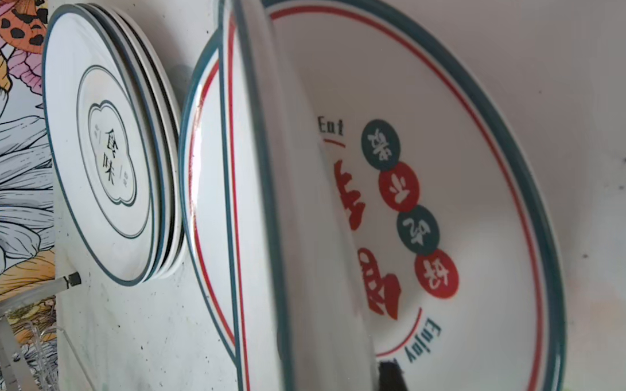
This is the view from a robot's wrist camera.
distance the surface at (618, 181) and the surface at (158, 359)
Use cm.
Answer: That's roughly 41.7 cm.
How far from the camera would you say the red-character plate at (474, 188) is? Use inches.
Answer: 4.6 in or so.
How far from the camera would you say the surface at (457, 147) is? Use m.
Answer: The camera is 0.117 m from the surface at (457, 147).
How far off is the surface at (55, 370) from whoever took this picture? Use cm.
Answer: 91.3 cm.
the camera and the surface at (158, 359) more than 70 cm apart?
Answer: no
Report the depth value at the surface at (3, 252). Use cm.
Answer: It's about 62.1 cm away.
